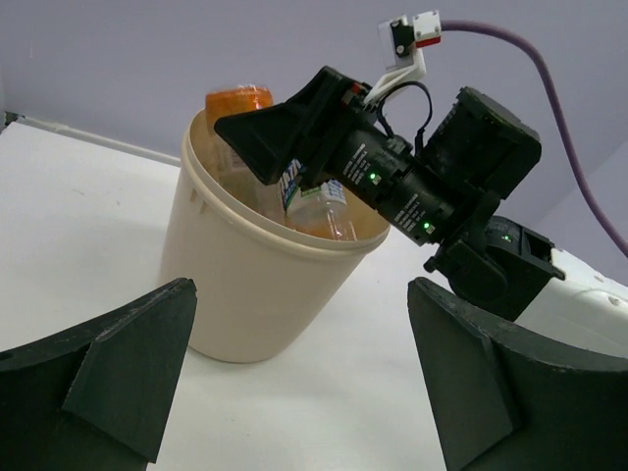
Roughly how much farther back than pixel column 362, row 247 is pixel column 146, row 228?
A. 21.2 cm
B. 38.4 cm
Answer: A.
Which lies at a shorter distance from the camera: pixel column 536, row 376 or pixel column 45, row 274?
A. pixel column 45, row 274
B. pixel column 536, row 376
Answer: B.
depth from camera for pixel column 447, row 268
A. 28.7 cm
B. 20.2 cm
Answer: A.
Under 4 cm from the camera, pixel column 579, row 369?
A. Yes
B. No
Answer: B.
Checking: how far is pixel column 131, row 214 from my camera right now?
A. 30.3 cm
B. 15.8 cm
C. 58.2 cm
Answer: C.
